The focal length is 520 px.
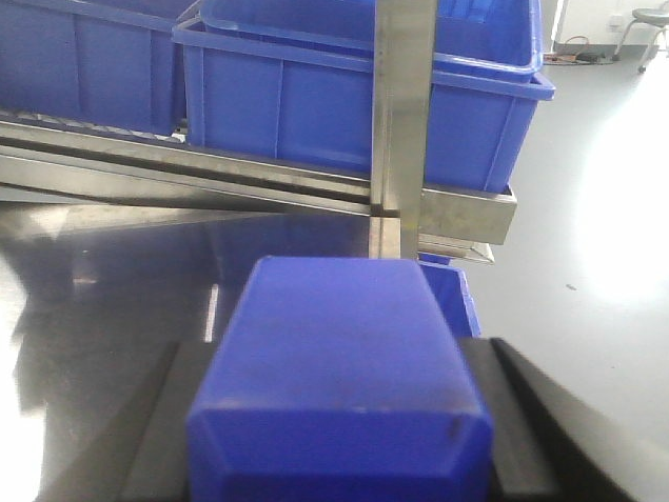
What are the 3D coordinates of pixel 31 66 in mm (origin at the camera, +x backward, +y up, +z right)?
(-730, 259, -425)

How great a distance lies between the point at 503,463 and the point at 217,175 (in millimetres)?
680

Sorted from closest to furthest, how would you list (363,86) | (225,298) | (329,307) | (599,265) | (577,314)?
(329,307) → (225,298) → (363,86) → (577,314) → (599,265)

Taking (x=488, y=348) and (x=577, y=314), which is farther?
(x=577, y=314)

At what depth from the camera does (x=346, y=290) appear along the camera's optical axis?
0.10 m

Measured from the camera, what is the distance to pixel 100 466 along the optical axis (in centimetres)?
7.6

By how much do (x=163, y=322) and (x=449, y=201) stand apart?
1.324ft

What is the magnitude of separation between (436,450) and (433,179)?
2.219 feet

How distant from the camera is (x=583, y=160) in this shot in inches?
112.94

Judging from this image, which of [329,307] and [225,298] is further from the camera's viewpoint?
[225,298]

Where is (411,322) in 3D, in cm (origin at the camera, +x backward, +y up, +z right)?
(-9.1, -1.2, 1.3)

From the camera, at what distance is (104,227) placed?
25.12 inches

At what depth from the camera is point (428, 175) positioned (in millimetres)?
718

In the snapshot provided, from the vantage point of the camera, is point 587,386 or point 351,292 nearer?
point 351,292

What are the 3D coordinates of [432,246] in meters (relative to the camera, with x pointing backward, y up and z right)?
(-0.751, 0.006, 0.141)

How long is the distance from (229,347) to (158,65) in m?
0.74

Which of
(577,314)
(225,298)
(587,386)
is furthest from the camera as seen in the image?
(577,314)

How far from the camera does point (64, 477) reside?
75 mm

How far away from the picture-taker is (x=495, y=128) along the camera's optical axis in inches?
26.61

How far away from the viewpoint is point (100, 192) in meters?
0.71

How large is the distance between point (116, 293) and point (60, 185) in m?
0.27

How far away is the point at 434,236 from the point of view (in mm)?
747

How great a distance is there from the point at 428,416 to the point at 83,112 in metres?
0.82
